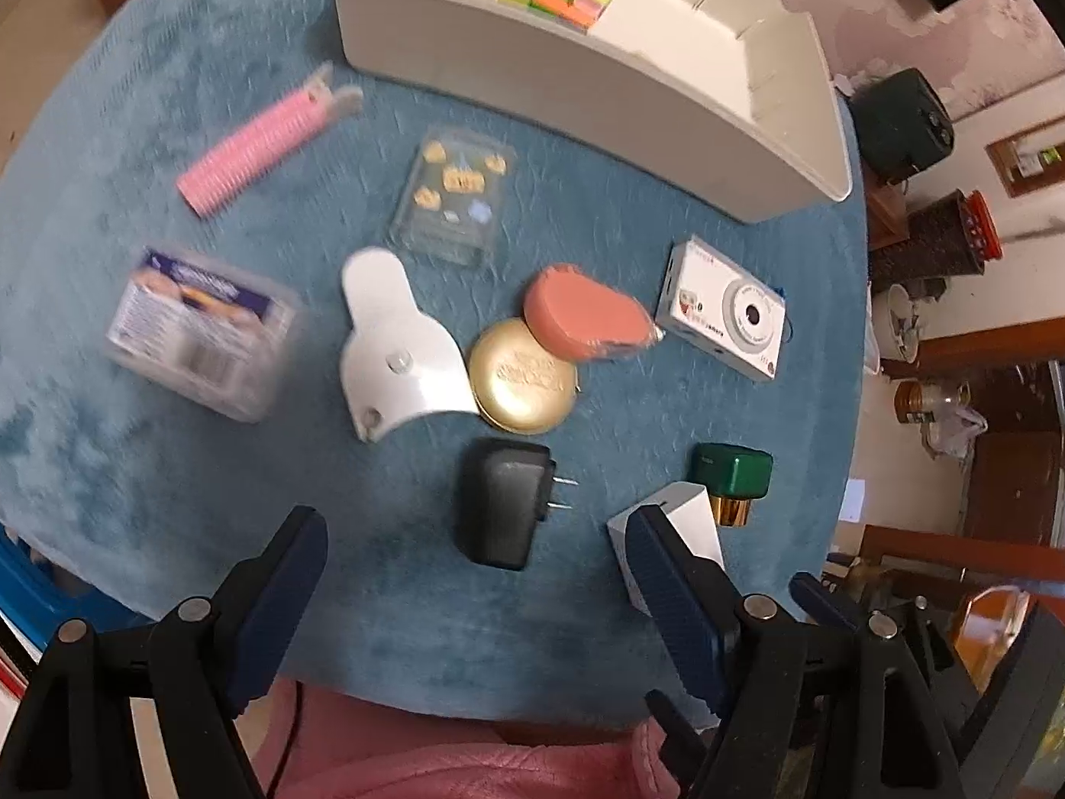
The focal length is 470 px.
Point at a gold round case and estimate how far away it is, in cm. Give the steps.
Position in the image: (521, 375)
Opposite edges: (474, 344), (563, 420)
Apparent size = sqrt((563 - 474)^2 + (420 - 344)^2) = 117 px
Actual size: about 5.5 cm
Depth = focal length * actual size / apparent size = 470 * 5.5 / 117 = 22.1 cm
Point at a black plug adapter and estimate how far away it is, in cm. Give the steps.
Position in the image: (505, 501)
Opposite edges: (503, 568), (523, 442)
Apparent size = sqrt((523 - 503)^2 + (568 - 442)^2) = 128 px
Actual size: about 5.8 cm
Depth = focal length * actual size / apparent size = 470 * 5.8 / 128 = 21.3 cm
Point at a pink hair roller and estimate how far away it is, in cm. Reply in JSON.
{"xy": [253, 150], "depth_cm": 18.8}
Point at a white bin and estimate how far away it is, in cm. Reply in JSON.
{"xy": [547, 60], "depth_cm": 18.1}
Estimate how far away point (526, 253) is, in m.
0.234
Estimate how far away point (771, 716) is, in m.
0.045
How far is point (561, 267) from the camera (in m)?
0.218
